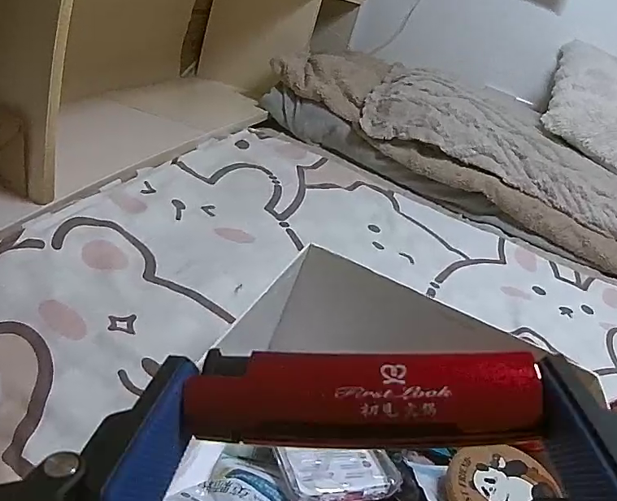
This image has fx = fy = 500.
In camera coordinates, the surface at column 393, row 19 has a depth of 123.2 cm.
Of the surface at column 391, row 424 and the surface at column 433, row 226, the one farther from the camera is the surface at column 433, row 226.
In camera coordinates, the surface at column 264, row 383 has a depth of 10.9 cm.
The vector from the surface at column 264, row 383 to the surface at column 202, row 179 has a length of 58.3 cm.
